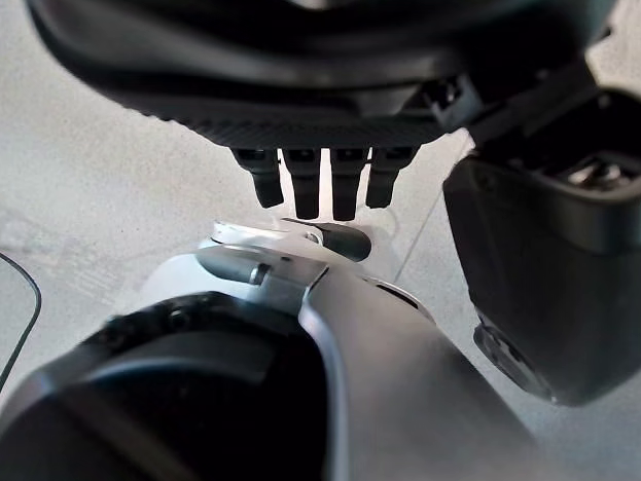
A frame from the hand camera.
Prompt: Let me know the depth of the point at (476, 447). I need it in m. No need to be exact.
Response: 0.08 metres or so.

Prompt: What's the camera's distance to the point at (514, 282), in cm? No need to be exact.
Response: About 7 centimetres from the camera.

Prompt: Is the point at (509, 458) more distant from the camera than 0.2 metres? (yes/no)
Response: No

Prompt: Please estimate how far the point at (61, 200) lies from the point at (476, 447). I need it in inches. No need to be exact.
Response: Roughly 30 inches in a straight line.

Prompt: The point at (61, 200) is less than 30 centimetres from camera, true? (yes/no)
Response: No

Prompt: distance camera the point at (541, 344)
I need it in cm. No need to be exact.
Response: It's 7 centimetres away.

